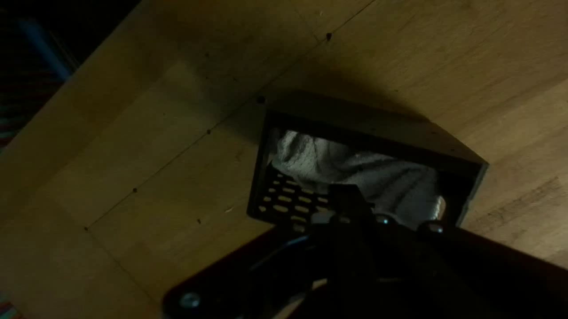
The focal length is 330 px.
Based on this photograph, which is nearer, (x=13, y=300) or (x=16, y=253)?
(x=16, y=253)

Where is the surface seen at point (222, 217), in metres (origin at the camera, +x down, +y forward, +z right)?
(0.066, 0.386, -0.075)

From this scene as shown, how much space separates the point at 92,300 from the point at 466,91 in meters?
0.548

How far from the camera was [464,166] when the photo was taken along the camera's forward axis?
186mm

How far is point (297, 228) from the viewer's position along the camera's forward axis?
4.66 inches

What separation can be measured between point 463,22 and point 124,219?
42.8 cm

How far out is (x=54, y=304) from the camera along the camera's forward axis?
49.3 cm

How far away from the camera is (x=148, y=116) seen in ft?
1.188

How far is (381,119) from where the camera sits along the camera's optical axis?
257 mm

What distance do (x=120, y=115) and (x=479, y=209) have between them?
15.62 inches

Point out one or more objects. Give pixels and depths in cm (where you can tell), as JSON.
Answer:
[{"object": "basket", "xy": [368, 122]}, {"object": "towel", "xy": [337, 164], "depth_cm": 29.0}]

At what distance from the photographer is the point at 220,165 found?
14.34 inches

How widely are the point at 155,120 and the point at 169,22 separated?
0.104 metres

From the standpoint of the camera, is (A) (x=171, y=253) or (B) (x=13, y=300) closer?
(A) (x=171, y=253)

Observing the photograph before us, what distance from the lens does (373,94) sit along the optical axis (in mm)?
310

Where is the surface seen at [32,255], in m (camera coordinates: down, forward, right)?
(0.135, 0.467, -0.363)

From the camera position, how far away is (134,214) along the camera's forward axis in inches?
16.10

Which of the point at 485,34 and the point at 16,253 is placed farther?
the point at 16,253
